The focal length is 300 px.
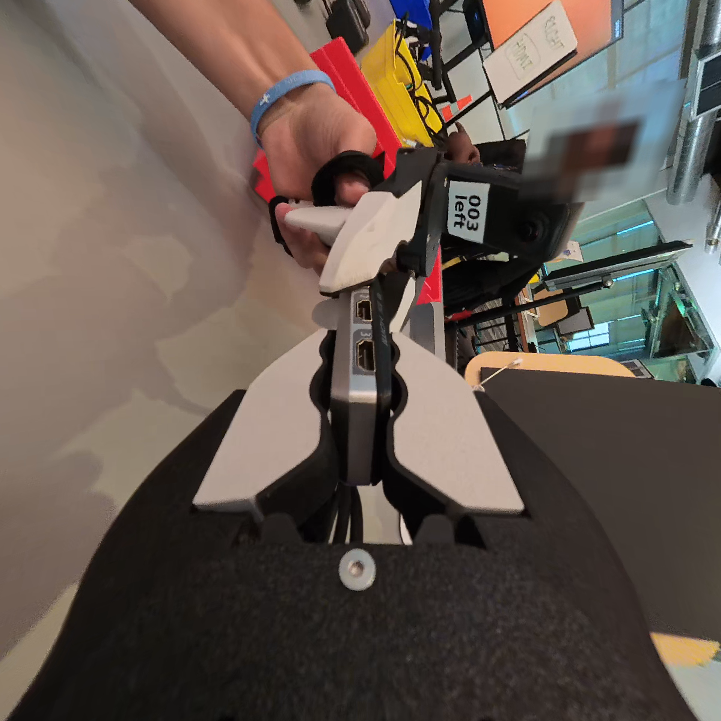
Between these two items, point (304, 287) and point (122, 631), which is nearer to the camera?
point (122, 631)

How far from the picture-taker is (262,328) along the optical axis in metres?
0.312

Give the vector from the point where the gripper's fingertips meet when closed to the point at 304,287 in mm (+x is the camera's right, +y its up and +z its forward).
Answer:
(-69, 80, 233)

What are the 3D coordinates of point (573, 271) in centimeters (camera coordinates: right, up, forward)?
(60.8, 25.4, 86.3)

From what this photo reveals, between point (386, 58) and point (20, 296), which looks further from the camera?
point (386, 58)

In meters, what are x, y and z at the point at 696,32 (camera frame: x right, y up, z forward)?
(3.553, 3.466, 3.200)

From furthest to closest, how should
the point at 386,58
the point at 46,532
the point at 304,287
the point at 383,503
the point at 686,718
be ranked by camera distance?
the point at 386,58 > the point at 383,503 > the point at 304,287 > the point at 46,532 > the point at 686,718

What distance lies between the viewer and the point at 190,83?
300 millimetres

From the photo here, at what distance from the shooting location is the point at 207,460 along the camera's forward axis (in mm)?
70

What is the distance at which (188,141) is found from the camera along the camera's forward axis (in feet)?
0.935

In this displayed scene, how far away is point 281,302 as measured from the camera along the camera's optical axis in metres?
0.339

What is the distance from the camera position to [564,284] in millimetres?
970

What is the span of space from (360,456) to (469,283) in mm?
1601

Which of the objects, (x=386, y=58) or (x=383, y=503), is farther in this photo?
(x=386, y=58)

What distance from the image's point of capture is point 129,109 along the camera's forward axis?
0.808 feet

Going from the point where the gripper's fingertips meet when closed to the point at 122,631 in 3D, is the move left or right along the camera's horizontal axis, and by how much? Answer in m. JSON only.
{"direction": "left", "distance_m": 0.033}

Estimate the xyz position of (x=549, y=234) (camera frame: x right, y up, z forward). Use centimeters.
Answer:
(11.4, 7.6, 18.3)

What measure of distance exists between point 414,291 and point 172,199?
8.83 inches

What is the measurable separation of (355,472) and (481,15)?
405.2 cm

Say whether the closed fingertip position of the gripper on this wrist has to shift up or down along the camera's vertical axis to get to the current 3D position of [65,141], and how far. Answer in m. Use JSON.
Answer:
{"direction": "up", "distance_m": 0.139}

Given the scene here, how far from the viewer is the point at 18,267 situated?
0.580 feet

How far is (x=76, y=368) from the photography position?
0.189 metres

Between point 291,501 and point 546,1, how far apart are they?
13.786 ft

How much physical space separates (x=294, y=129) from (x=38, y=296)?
7.47 inches

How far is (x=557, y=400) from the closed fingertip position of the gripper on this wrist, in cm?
39.4

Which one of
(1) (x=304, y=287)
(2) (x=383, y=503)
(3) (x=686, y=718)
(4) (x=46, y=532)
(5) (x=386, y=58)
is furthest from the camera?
(5) (x=386, y=58)

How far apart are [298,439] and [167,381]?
201mm
